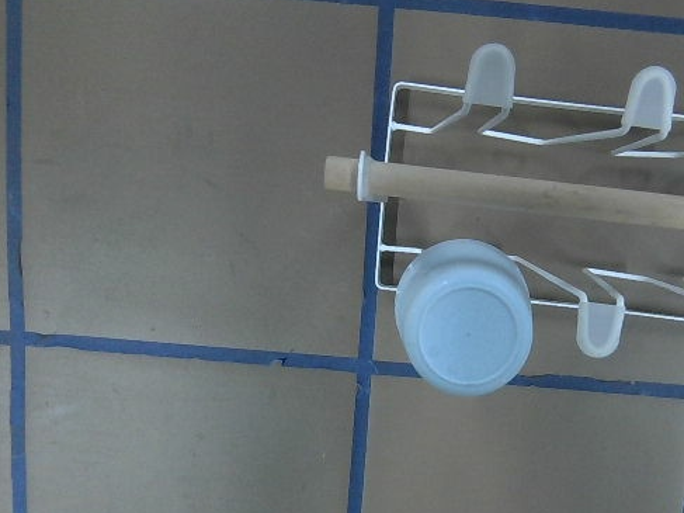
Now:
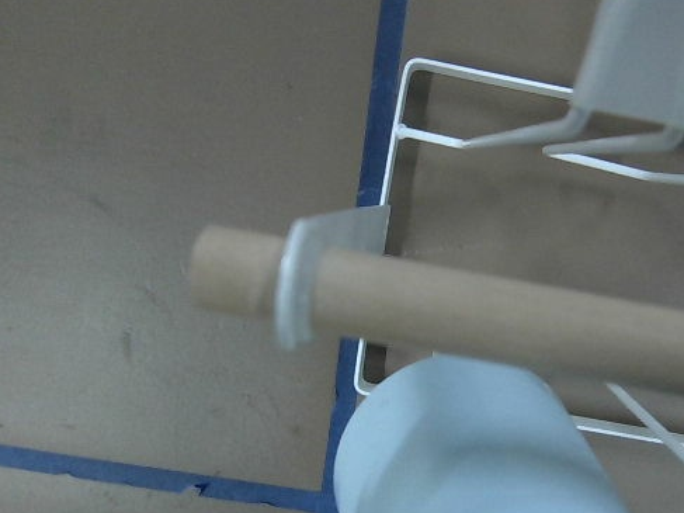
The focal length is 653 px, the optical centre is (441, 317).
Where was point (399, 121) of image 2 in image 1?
[392, 120]
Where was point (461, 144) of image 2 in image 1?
[429, 130]
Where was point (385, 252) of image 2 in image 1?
[389, 201]
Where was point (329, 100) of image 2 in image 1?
[349, 110]
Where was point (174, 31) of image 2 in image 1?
[253, 75]
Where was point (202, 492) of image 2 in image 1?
[283, 363]
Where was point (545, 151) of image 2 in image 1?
[482, 132]
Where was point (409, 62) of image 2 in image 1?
[395, 84]
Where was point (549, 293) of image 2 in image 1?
[456, 172]
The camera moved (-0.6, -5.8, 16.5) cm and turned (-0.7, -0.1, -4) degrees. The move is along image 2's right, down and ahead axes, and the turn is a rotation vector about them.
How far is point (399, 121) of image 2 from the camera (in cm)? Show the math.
Same point in image 1: (392, 120)
Lens distortion: small
Without the rotation = (392, 120) rotated by (0.7, 0.1, 4) degrees = (407, 108)
Disparity in y = 108 - 121 = -13 px
Pixels from centre = 108 - 317 = -209 px
Depth = (focal length · move down - pixels from centre · move ahead) / disparity = (653 · (-5.8) - (-209) · 16.5) / (-13) = (-3787.4 - (-3448.5)) / (-13) = -338.9 / (-13) = 26.1 cm
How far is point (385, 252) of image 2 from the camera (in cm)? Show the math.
Same point in image 1: (389, 201)
Lens distortion: small
Without the rotation = (389, 201) rotated by (0.7, 0.1, 4) degrees = (399, 189)
Disparity in y = 189 - 252 = -63 px
Pixels from centre = 189 - 317 = -128 px
Depth = (focal length · move down - pixels from centre · move ahead) / disparity = (653 · (-5.8) - (-128) · 16.5) / (-63) = (-3787.4 - (-2112)) / (-63) = -1675.4 / (-63) = 26.6 cm
